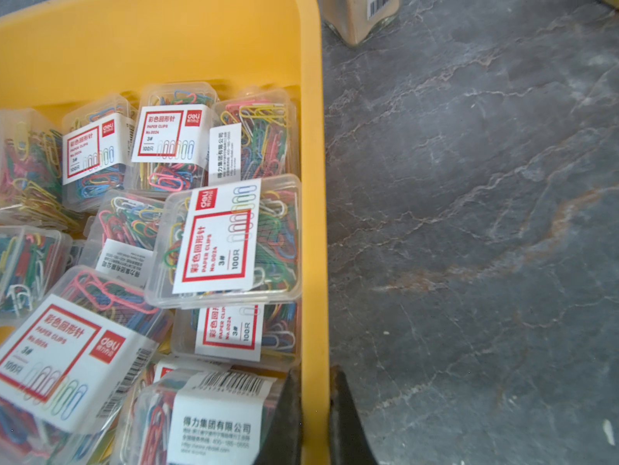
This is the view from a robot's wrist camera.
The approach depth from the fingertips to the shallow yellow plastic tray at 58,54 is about 119 mm.
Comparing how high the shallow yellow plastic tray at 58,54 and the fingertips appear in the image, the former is higher.
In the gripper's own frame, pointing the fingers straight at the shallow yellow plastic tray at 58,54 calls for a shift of 155 mm to the left and 107 mm up.
